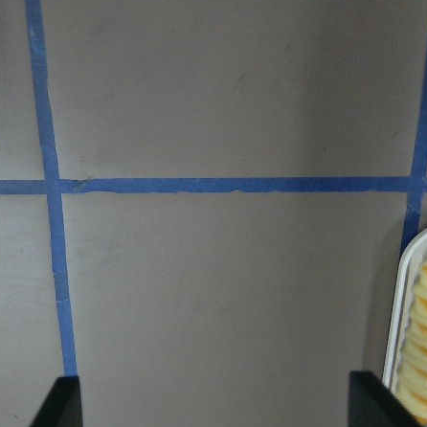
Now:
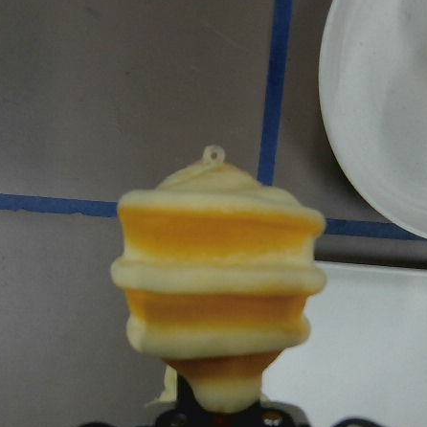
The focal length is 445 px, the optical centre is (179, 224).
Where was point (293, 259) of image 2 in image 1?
out of view
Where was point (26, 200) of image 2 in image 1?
[186, 182]
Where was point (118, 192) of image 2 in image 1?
[276, 169]
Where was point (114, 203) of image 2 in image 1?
[272, 179]
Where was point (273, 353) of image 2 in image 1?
moved
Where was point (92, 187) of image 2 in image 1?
[250, 164]
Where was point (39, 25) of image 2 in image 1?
[199, 9]
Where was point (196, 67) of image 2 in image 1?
[356, 36]
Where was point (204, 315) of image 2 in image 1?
out of view
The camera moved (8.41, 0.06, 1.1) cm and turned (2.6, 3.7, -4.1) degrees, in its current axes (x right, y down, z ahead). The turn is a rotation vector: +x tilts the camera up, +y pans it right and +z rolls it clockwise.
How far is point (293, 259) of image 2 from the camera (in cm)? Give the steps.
Same point in image 1: out of view, so can't triangulate
Estimated depth ≈ 12.9 cm
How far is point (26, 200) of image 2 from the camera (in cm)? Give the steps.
Same point in image 1: (186, 182)
Lens distortion: small
Corrected for the turn = (186, 182) rotated by (-2.6, -3.7, 4.1) degrees = (160, 202)
Parallax in x = 160 − 26 = 134 px
Pixels from centre = 160 − 179 = -19 px
Depth = (focal length × move right − pixels from centre × move ahead) ÷ parallax = (445 × 8.41 − (-19) × 1.1) ÷ 134 = (3742.45 − (-20.9)) ÷ 134 = 3763.35 ÷ 134 = 28.1 cm
